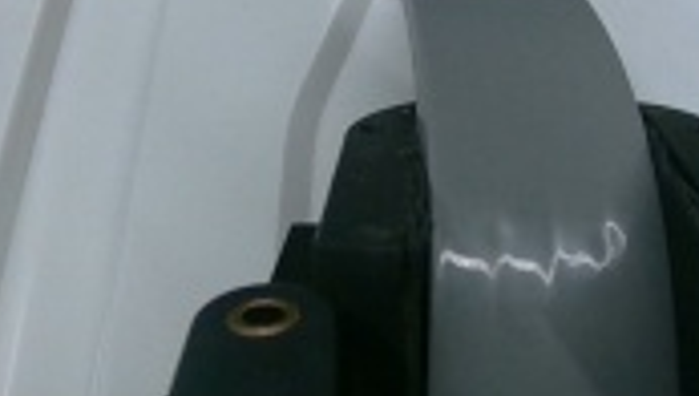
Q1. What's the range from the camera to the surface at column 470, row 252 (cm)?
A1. 8.6 cm

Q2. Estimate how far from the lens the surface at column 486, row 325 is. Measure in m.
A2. 0.085 m

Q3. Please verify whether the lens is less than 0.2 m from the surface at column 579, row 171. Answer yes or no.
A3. yes

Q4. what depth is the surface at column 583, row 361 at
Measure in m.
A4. 0.084 m

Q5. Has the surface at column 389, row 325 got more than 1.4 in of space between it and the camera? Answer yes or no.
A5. yes

